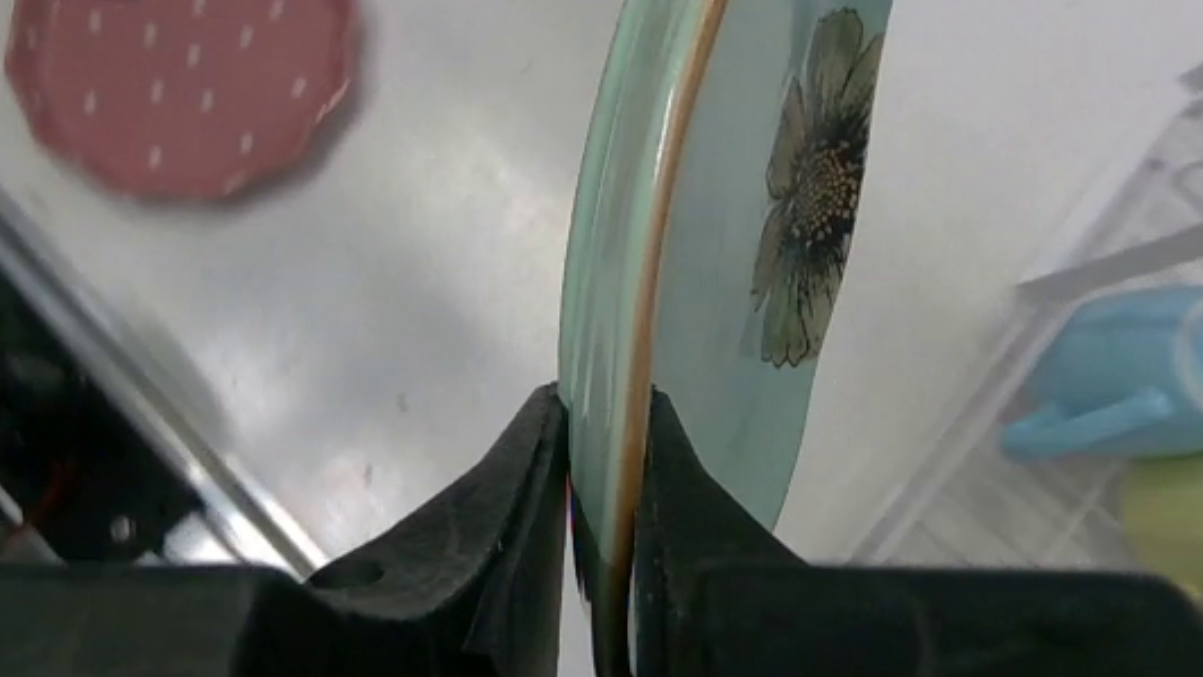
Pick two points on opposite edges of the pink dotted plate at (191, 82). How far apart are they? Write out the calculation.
Actual size ≈ 19.3 cm
Edge pixels: (17, 6), (341, 100)
Apparent size = √((341 - 17)² + (100 - 6)²) = 337 px
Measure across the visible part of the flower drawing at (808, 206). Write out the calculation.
Actual size ≈ 9.5 cm
Edge pixels: (782, 366), (842, 9)
Apparent size = √((842 - 782)² + (366 - 9)²) = 362 px
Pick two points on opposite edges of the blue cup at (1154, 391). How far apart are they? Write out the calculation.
Actual size ≈ 7.6 cm
Edge pixels: (1153, 289), (1156, 456)
Apparent size = √((1156 - 1153)² + (456 - 289)²) = 167 px
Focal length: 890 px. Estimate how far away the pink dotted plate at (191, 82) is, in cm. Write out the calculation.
Depth = focal length · actual size / apparent size = 890 · 19.3 / 337 = 51.0 cm
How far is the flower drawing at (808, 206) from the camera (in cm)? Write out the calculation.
Depth = focal length · actual size / apparent size = 890 · 9.5 / 362 = 23.4 cm
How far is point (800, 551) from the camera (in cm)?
48.8
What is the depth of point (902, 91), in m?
0.54
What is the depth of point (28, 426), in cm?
44.4
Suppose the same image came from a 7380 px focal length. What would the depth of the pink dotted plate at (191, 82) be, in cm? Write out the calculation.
Depth = focal length · actual size / apparent size = 7380 · 19.3 / 337 = 422.7 cm
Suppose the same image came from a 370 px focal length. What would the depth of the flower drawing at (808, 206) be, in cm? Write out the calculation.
Depth = focal length · actual size / apparent size = 370 · 9.5 / 362 = 9.7 cm
